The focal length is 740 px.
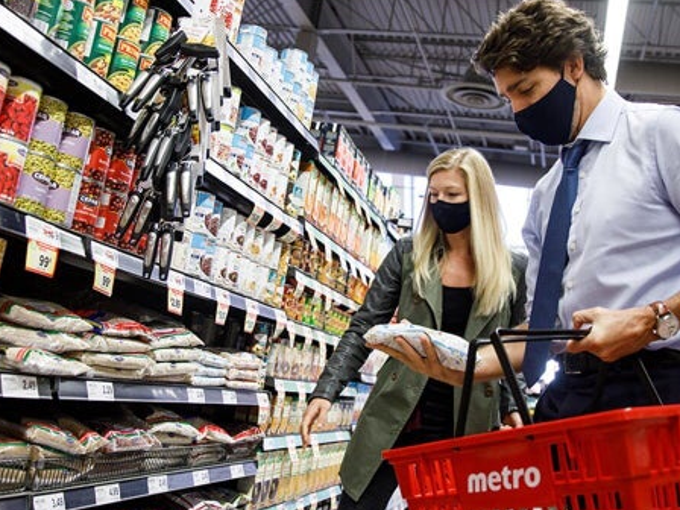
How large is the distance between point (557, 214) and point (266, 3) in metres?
10.1

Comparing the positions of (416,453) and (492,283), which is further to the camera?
(492,283)

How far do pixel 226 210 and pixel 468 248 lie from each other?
98 cm

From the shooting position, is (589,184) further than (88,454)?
No

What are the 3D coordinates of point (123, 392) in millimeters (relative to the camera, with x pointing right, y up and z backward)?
(-648, -411, -2208)

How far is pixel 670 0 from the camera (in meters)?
8.46

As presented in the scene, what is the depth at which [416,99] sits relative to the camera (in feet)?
44.6

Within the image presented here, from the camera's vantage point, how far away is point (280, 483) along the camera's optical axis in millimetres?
3638

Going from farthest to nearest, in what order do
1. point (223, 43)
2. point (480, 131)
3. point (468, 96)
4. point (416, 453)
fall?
point (480, 131) > point (468, 96) > point (223, 43) > point (416, 453)

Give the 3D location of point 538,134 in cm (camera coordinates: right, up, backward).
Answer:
(43, 26, -164)

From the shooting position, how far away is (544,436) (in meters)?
1.02

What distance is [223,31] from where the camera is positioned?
237 centimetres

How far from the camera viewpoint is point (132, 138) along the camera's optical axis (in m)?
2.05

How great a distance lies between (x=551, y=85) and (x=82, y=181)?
4.23ft

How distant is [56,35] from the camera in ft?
6.46

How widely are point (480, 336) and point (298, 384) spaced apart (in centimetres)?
158

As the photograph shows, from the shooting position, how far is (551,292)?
1.59m

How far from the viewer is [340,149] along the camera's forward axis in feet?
14.8

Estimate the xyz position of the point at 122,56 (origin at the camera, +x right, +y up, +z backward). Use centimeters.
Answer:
(-64, 59, -220)

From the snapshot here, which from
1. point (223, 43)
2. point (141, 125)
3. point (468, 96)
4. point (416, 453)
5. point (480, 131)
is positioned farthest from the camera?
point (480, 131)

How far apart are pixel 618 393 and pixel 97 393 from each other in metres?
1.39

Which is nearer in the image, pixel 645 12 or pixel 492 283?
pixel 492 283

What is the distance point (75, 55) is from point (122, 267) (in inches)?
23.6
